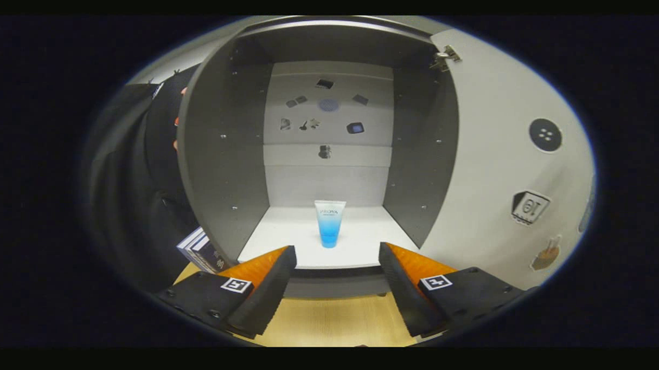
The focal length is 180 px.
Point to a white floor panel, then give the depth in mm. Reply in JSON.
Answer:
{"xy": [360, 241], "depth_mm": 378}

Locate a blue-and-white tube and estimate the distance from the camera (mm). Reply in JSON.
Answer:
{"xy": [330, 223], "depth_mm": 319}

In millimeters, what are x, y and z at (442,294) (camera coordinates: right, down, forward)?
(55, 62, 57)

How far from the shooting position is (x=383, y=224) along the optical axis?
445 mm

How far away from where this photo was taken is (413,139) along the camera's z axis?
358mm

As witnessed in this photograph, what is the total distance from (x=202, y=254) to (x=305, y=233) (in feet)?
1.012

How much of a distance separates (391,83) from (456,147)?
365mm

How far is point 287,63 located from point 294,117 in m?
0.220

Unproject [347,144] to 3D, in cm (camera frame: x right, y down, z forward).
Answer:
(5.2, -13.3, 49.3)

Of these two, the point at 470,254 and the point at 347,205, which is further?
the point at 347,205

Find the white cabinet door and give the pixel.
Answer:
(501, 159)

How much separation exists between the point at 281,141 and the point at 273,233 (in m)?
0.286

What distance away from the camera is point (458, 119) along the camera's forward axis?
19.8 cm

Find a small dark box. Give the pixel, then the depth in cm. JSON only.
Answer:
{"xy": [199, 250], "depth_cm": 35.1}

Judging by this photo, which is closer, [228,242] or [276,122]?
[228,242]

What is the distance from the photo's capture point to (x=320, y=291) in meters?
0.441

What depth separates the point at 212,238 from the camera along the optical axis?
0.772ft

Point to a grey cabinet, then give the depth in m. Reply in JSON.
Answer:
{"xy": [213, 149], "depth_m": 0.244}

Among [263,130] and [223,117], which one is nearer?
[223,117]

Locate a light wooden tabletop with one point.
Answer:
(333, 322)

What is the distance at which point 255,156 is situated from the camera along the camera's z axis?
428 mm

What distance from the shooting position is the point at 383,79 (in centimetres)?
43.3

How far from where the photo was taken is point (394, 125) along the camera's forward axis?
1.502 ft
